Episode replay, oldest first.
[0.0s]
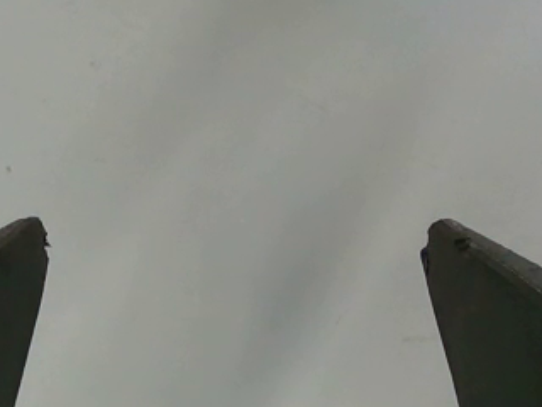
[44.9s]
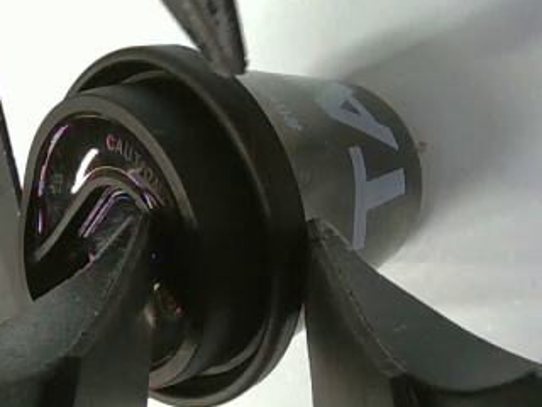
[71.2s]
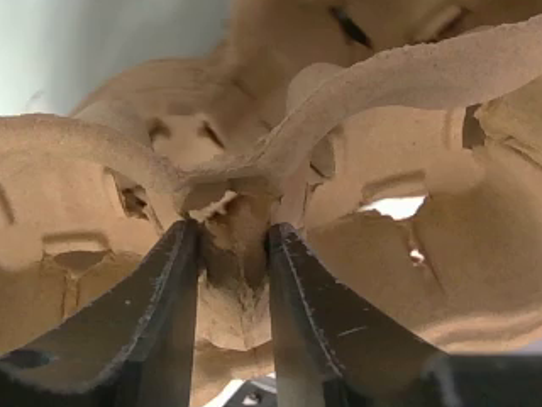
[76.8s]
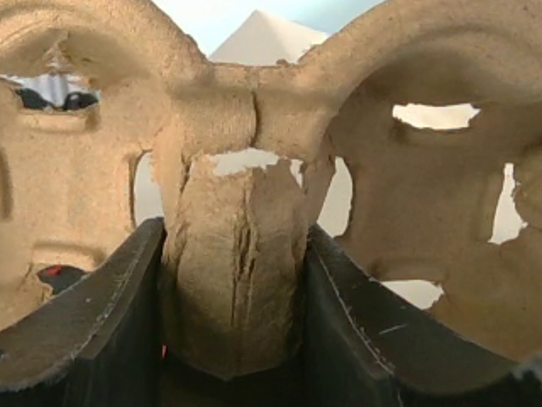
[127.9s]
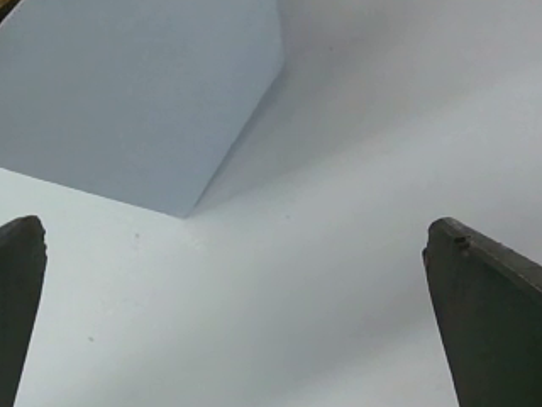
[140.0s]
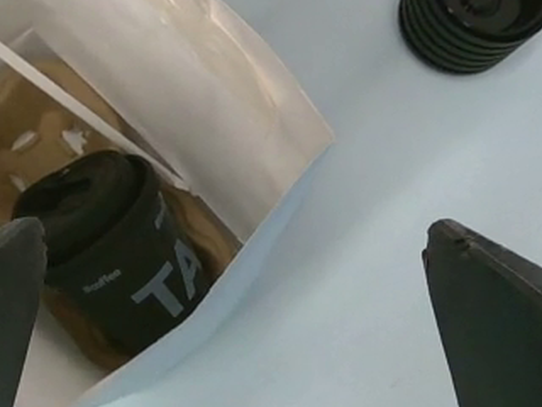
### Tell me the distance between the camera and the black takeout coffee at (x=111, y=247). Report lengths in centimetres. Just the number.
32.5

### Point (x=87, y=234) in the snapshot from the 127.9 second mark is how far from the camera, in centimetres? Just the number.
38.5

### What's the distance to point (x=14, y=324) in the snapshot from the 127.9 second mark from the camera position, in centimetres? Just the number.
12.9

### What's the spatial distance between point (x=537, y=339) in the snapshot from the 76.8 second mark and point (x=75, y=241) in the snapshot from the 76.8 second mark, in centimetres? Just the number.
11.5

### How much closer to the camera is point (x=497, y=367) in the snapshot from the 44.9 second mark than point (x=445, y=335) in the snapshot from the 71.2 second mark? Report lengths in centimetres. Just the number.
10.6

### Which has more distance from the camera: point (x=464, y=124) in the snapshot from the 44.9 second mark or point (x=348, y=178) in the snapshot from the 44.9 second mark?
point (x=464, y=124) in the snapshot from the 44.9 second mark

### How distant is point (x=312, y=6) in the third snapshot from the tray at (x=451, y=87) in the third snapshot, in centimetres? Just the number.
8.2

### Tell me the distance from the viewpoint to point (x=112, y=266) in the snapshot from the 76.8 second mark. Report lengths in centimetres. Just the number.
11.1

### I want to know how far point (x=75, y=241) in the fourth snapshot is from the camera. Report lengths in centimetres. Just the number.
16.5

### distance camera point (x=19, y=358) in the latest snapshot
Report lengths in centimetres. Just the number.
13.3

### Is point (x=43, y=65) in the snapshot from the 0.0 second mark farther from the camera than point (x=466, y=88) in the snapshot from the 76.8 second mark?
yep

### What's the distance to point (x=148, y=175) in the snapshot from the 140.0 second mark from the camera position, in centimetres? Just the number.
34.4

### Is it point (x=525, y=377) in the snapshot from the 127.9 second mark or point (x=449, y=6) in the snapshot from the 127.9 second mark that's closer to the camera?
point (x=525, y=377) in the snapshot from the 127.9 second mark

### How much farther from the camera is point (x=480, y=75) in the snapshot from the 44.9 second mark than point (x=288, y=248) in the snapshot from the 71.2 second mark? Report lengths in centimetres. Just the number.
7.6

